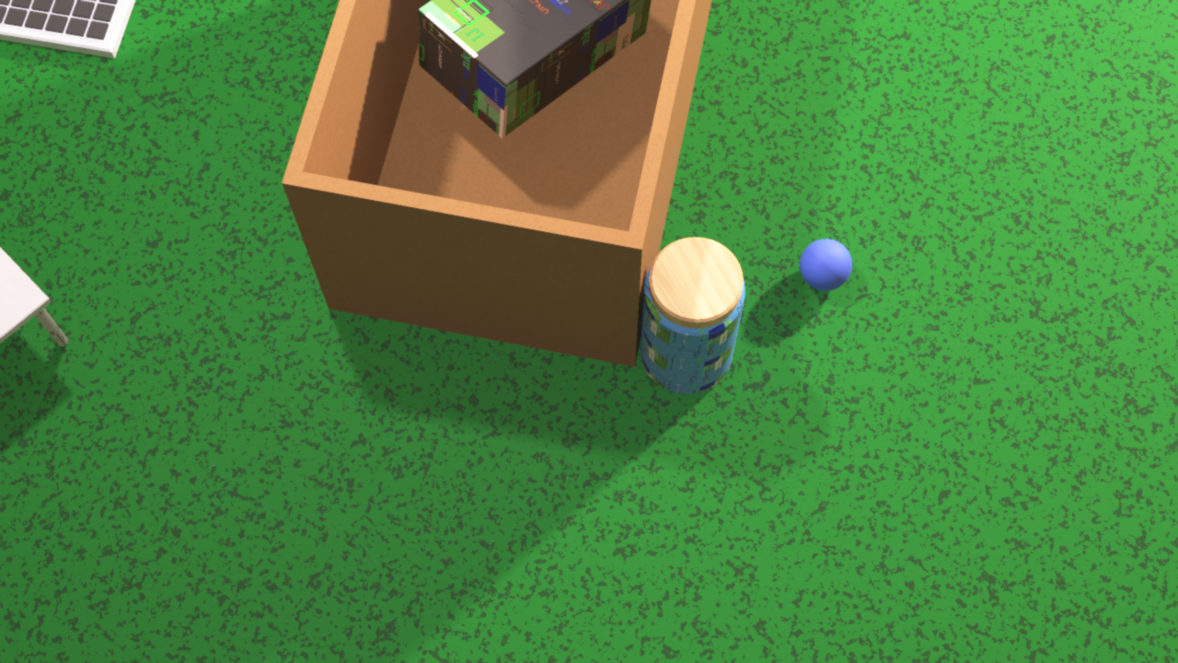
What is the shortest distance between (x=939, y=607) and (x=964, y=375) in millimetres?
196

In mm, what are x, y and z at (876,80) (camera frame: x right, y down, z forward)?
(255, -222, 1443)

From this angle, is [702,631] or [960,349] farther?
[960,349]

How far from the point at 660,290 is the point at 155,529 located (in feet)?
1.453

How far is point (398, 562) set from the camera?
1.273 m

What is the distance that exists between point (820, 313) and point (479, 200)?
30.5cm

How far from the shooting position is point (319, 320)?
135.4 centimetres

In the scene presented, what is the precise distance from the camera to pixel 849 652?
124.5 centimetres

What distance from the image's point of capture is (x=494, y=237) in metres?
1.165

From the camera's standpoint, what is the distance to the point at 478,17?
1.296m

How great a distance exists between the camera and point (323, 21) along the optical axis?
4.819 ft

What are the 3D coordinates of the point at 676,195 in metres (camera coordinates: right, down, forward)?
(0.075, -0.116, 1.399)

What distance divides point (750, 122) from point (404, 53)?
0.307 meters

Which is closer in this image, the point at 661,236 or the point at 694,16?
the point at 694,16

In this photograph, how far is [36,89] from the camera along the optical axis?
4.730 ft

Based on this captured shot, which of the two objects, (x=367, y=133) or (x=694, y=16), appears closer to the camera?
(x=694, y=16)

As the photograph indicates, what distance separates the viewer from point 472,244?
1.184 metres
